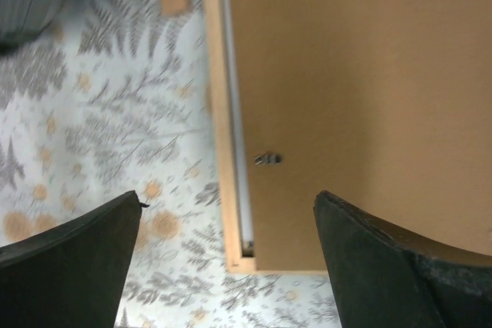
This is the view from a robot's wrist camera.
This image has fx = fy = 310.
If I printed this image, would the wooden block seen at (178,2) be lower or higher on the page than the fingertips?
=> In the image, the wooden block seen at (178,2) appears higher than the fingertips.
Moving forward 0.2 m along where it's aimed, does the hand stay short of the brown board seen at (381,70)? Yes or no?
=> No.
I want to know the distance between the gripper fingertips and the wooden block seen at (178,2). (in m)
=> Something like 0.20 m.
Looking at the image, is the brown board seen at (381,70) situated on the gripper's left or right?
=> Should be right.
